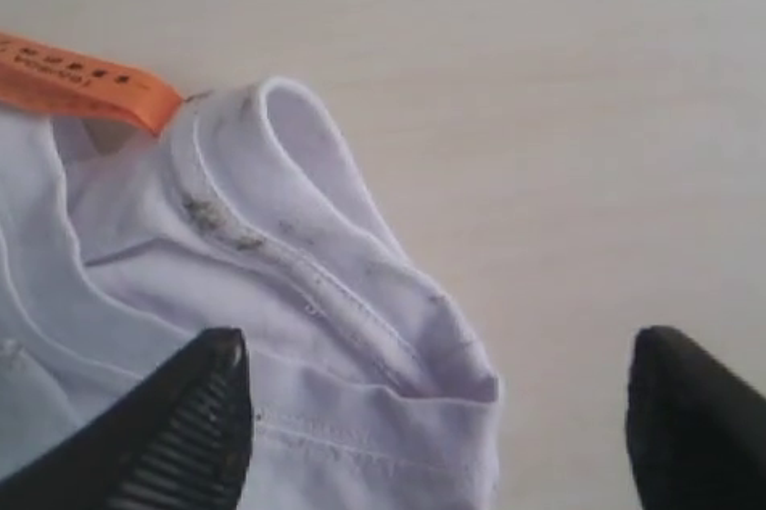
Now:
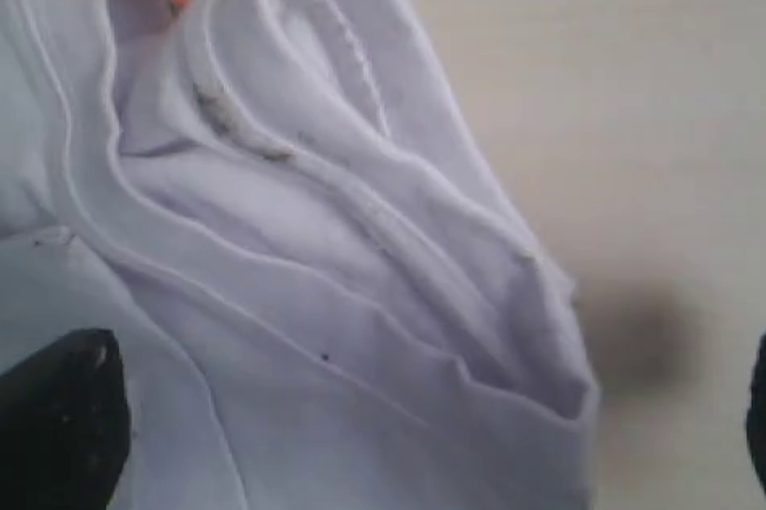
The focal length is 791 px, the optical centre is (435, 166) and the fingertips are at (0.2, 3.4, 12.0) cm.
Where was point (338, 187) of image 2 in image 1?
[291, 264]
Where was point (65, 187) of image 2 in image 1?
[9, 302]
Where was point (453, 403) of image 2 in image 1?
[383, 420]
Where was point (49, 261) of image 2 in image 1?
out of view
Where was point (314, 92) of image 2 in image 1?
[304, 189]
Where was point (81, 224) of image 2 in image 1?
[27, 335]
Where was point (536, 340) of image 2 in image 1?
[454, 354]
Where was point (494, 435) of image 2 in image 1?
[425, 435]
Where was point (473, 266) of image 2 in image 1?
[394, 312]
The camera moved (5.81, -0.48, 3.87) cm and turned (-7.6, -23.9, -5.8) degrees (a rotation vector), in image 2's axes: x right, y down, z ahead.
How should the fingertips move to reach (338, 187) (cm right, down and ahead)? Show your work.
Match in image 1: (291, 264)
Lens distortion: small
Without the rotation = (291, 264) rotated by (7.6, 23.9, 5.8) degrees = (622, 160)
Parallax in x = 622 − 338 = 284 px
Pixels from centre = 622 − 435 = 187 px
Depth = (focal length × move right − pixels from centre × move ahead) ÷ parallax = (791 × 5.81 − 187 × 3.87) ÷ 284 = (4595.71 − 723.69) ÷ 284 = 3872.02 ÷ 284 = 13.6 cm
Right of the camera = (x − centre x) × depth ÷ focal length = (338 − 435) × 13.6 ÷ 791 = -1.7 cm
Down from the camera = (y − centre y) × depth ÷ focal length = (187 − 166) × 13.6 ÷ 791 = 0.4 cm
Offset = (right, down, depth) − fingertips = (-1.7, 0.4, 13.6) − (0.2, 3.4, 12.0) = (-1.9, -3.0, 1.6) cm
Between the fingers? no
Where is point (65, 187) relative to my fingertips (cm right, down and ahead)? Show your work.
Match in image 1: (9, 302)
Lens distortion: small
Without the rotation = (9, 302) rotated by (7.6, 23.9, 5.8) degrees = (371, 162)
Parallax in x = 371 − 65 = 306 px
Pixels from centre = 371 − 435 = -64 px
Depth = (focal length × move right − pixels from centre × move ahead) ÷ parallax = (791 × 5.81 − (-64) × 3.87) ÷ 306 = (4595.71 − (-247.68)) ÷ 306 = 4843.39 ÷ 306 = 15.8 cm
Right of the camera = (x − centre x) × depth ÷ focal length = (65 − 435) × 15.8 ÷ 791 = -7.4 cm
Down from the camera = (y − centre y) × depth ÷ focal length = (187 − 166) × 15.8 ÷ 791 = 0.4 cm
Offset = (right, down, depth) − fingertips = (-7.4, 0.4, 15.8) − (0.2, 3.4, 12.0) = (-7.6, -3.0, 3.8) cm
Between the fingers? no
